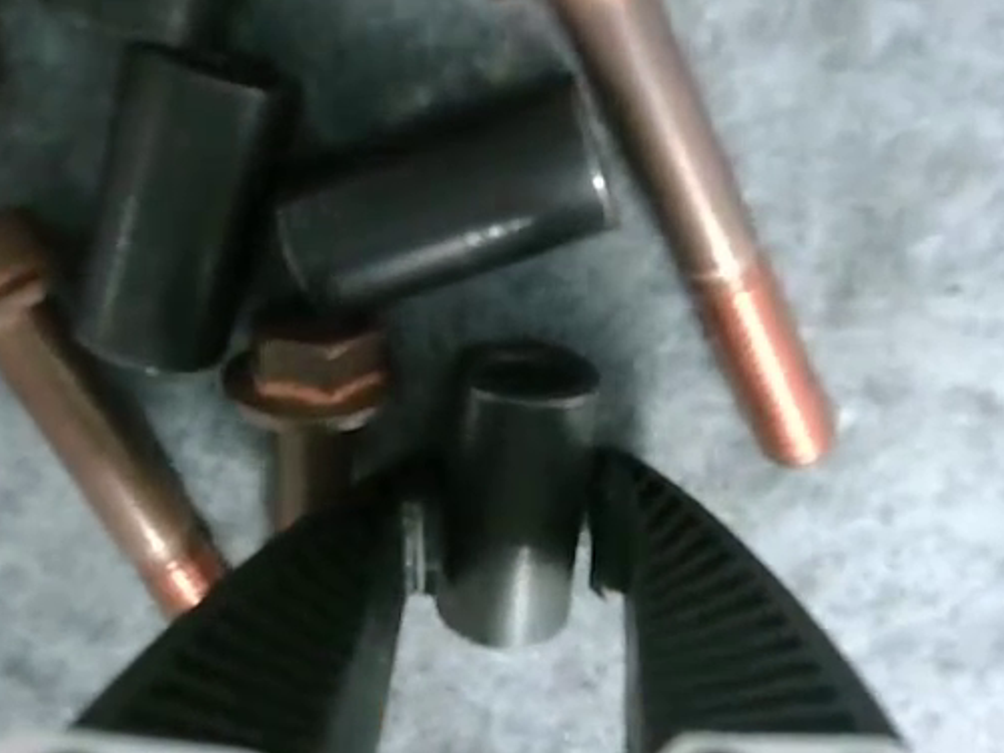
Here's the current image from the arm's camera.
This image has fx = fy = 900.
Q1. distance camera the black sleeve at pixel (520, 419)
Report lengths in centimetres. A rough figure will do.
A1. Close to 11 cm.

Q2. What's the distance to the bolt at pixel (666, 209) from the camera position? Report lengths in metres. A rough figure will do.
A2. Close to 0.12 m.

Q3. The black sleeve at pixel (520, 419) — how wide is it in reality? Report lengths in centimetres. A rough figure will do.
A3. Best guess: 2 cm.

